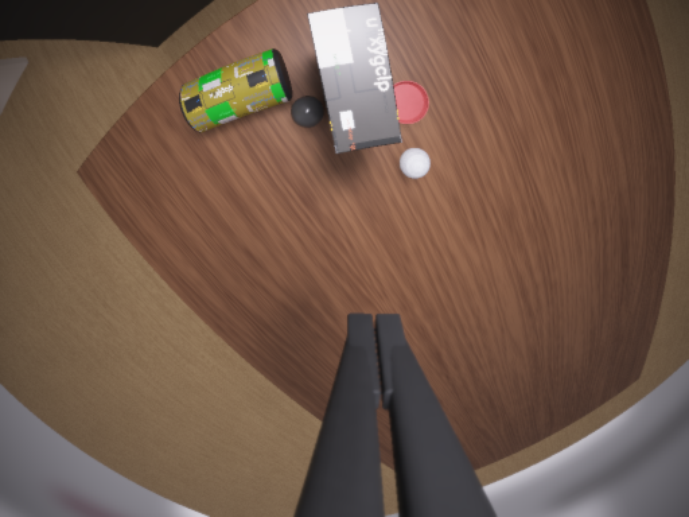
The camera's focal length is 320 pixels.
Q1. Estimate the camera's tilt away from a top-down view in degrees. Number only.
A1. 31

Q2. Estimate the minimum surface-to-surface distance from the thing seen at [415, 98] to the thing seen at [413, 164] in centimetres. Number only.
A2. 3.1

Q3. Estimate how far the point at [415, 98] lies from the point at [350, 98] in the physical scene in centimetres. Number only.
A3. 21.9

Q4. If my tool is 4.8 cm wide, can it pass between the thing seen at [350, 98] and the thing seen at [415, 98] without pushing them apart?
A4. No.

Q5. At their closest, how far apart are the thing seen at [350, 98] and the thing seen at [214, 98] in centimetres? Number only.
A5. 3.8

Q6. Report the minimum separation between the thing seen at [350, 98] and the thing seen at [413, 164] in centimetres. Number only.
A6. 6.2

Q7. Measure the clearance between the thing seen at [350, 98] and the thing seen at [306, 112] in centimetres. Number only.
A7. 0.7

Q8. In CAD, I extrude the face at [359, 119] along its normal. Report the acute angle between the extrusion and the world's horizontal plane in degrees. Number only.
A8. 90

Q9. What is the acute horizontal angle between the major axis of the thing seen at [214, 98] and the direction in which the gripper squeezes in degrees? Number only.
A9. 15

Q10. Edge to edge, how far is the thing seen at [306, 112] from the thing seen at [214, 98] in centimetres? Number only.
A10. 0.6

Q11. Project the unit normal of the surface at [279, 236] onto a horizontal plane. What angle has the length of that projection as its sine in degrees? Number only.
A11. 0

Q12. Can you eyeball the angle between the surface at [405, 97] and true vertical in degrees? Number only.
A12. 90

